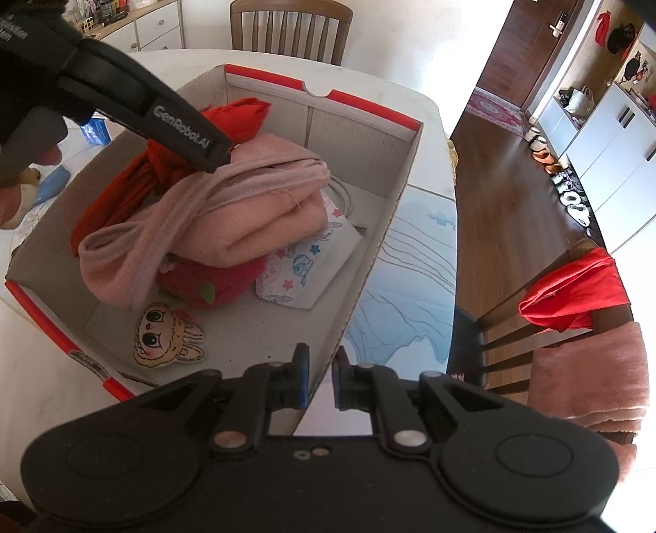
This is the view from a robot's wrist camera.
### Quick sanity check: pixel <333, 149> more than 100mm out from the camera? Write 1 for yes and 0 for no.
1

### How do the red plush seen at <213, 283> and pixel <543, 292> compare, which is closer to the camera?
The red plush seen at <213, 283>.

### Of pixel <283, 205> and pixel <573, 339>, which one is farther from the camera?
Pixel <573, 339>.

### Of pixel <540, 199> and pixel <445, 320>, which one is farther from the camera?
Pixel <540, 199>.

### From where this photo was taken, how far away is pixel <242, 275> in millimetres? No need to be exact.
Approximately 207mm.

